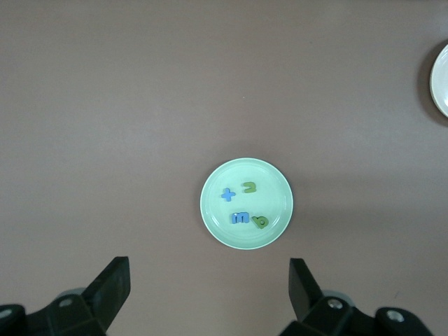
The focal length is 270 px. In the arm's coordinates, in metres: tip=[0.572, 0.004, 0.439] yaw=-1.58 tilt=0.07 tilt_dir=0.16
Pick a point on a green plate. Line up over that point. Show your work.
Green plate: at (216, 227)
Spot straight below the gripper: (224, 194)
Error right in the picture ~ -0.018 m
Error up in the picture ~ -0.073 m
Picture right, in the arm's axes = (cos(yaw), sin(yaw)) = (cos(-1.58), sin(-1.58)) = (-0.009, -1.000)
Picture up, in the arm's axes = (-sin(yaw), cos(yaw)) = (1.000, -0.009)
Move = error right * picture right + error up * picture up = -0.018 * (-0.009, -1.000) + (-0.073) * (1.000, -0.009) = (-0.073, 0.019) m
Target = tip + move = (0.572, 0.004) + (-0.073, 0.019) = (0.499, 0.023) m
Length of the move = sqrt((-0.073)**2 + 0.019**2) = 0.075 m
Lined up before moving (within 0.02 m)? 0.075 >= 0.02, so no
